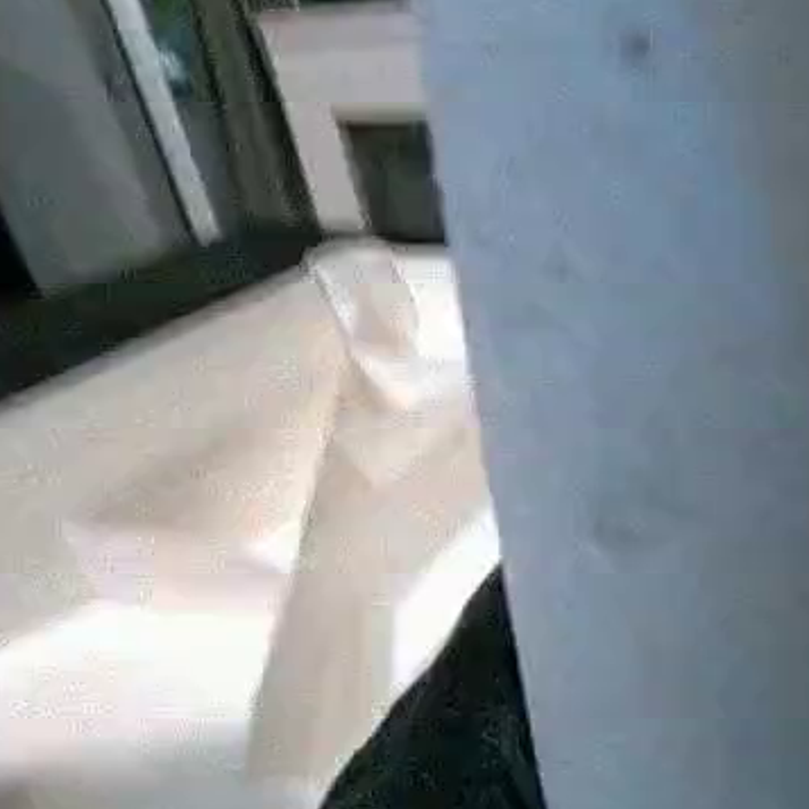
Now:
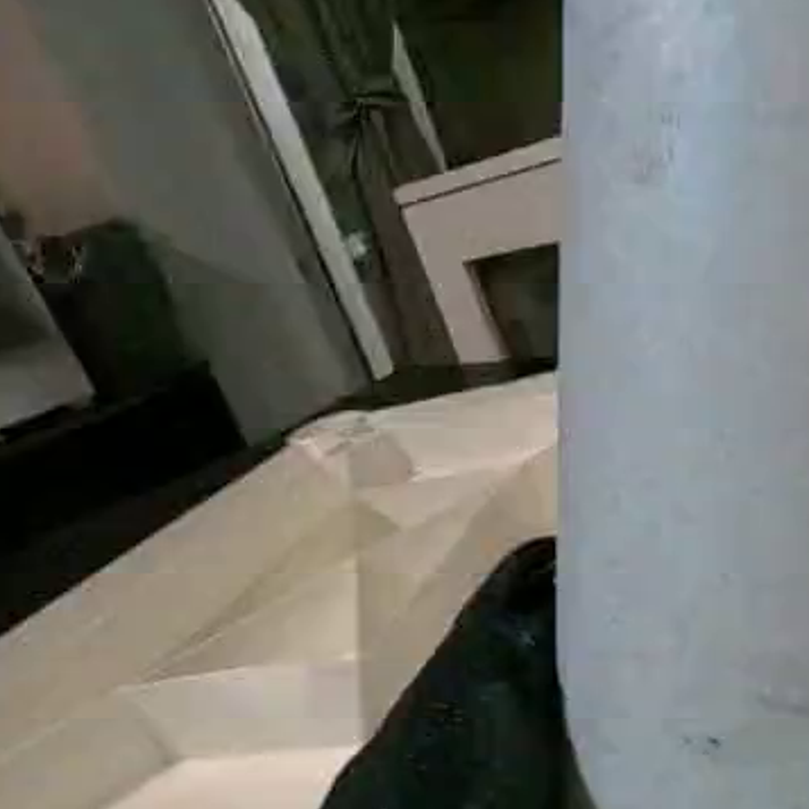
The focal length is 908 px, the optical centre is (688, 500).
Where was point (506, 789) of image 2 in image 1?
on the gripper
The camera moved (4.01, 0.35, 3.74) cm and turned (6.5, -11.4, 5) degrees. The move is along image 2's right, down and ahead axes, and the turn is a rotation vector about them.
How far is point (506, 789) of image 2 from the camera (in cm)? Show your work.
Match in image 1: it moves with the camera, so can't triangulate
Depth ≈ 6.7 cm
